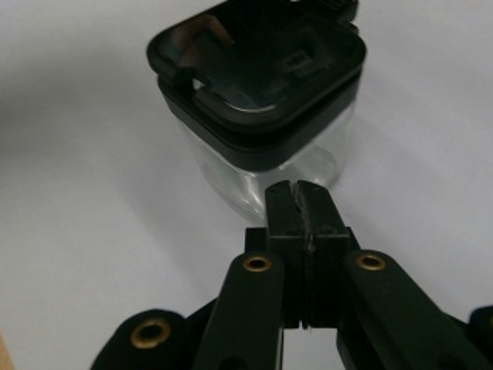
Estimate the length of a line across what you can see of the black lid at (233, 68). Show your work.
Real size ≈ 8.3 cm
Edge pixels: (153, 68), (359, 68)
Apparent size = 359 - 153 = 206 px
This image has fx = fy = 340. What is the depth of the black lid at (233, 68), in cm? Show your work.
Distance = focal length × real size / apparent size = 340 × 8.3 / 206 = 13.7 cm
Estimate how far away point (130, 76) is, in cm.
27.0
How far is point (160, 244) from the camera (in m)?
0.196
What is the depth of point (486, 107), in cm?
22.5
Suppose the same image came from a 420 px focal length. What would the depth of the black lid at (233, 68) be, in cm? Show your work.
Distance = focal length × real size / apparent size = 420 × 8.3 / 206 = 16.9 cm
